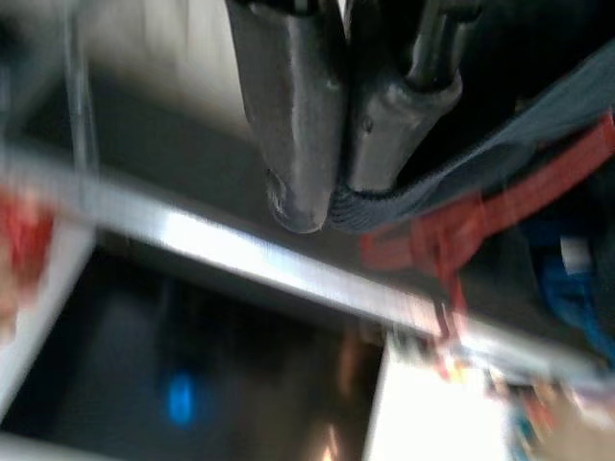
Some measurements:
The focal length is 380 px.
Pick the farther one: pixel (24, 275) or pixel (288, 74).
pixel (24, 275)

Pick the farther one: pixel (279, 60) or pixel (15, 276).
pixel (15, 276)

How far into the scene is pixel (379, 172), counting from the camera in cm?
7.1

What is the distance between the camera and pixel (308, 59) in cm?
8.1

I'm wondering how far pixel (24, 275) is from pixel (288, 74). Measure in cm.
110.9

